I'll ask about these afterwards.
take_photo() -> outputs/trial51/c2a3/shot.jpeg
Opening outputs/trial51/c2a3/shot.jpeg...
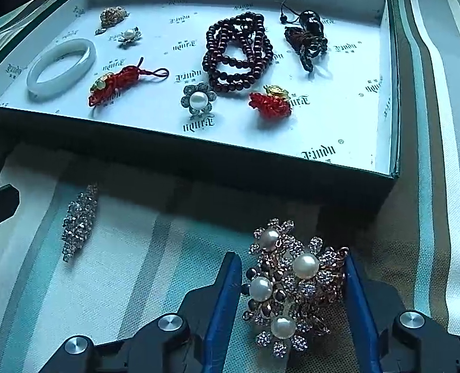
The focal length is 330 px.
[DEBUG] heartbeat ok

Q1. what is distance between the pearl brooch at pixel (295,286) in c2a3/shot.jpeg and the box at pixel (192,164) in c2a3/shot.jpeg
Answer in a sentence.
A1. They're about 7.6 cm apart.

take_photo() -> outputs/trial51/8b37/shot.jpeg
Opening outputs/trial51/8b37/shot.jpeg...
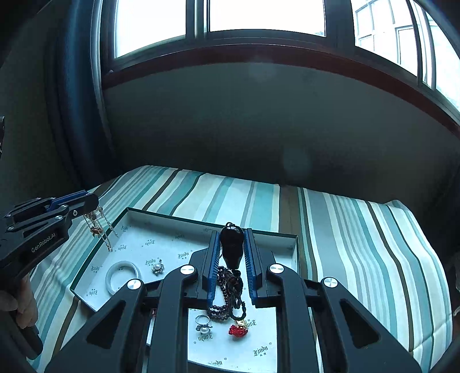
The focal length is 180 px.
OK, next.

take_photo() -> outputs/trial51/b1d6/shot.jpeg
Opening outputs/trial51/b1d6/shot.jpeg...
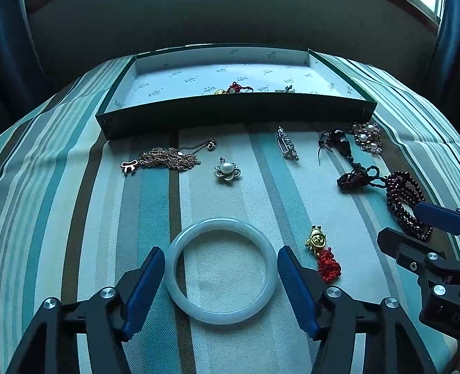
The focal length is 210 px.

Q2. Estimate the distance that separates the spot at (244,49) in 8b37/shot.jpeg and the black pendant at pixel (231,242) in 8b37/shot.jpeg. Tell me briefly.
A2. ~60.3 cm

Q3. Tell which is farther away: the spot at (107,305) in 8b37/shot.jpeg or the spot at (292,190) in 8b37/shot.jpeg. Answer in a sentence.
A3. The spot at (292,190) in 8b37/shot.jpeg is the more distant one.

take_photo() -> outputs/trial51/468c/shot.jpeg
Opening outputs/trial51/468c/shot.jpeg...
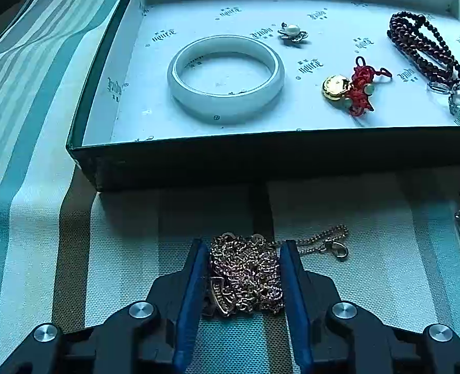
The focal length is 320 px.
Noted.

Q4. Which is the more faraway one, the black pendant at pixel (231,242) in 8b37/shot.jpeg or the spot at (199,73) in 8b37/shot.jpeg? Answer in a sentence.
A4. It's the spot at (199,73) in 8b37/shot.jpeg.

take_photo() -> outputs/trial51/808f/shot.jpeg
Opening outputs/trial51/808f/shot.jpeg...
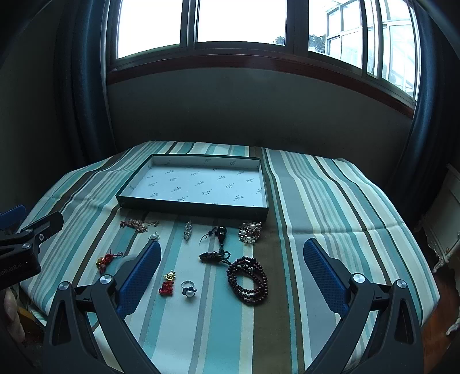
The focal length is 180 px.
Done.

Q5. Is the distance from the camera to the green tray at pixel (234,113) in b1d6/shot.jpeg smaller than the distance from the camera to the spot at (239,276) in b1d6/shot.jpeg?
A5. no

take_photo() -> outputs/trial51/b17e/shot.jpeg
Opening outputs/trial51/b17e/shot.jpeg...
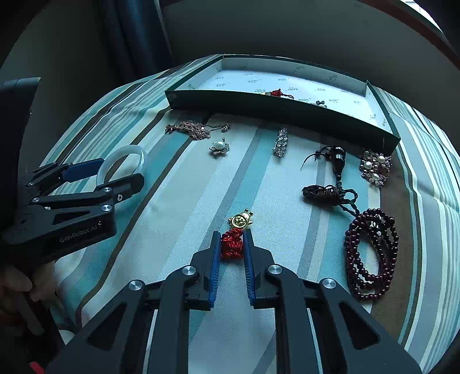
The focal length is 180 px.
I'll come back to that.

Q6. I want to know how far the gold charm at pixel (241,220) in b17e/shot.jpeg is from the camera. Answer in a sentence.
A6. Its depth is about 13.5 cm.

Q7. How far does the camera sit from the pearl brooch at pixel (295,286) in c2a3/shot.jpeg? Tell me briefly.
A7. Estimated at 11.5 cm.

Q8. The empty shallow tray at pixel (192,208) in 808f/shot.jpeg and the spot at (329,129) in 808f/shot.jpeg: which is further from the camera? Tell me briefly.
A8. Looks like the spot at (329,129) in 808f/shot.jpeg.

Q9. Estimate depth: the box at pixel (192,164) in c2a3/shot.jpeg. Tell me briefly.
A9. Depth: 15.7 cm.

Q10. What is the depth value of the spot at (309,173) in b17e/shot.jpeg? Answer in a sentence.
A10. That's 15.7 cm.

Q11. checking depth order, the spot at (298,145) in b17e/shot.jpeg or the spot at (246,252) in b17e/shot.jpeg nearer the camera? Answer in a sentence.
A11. The spot at (246,252) in b17e/shot.jpeg is in front.

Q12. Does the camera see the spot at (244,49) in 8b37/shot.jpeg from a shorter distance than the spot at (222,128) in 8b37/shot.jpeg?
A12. yes

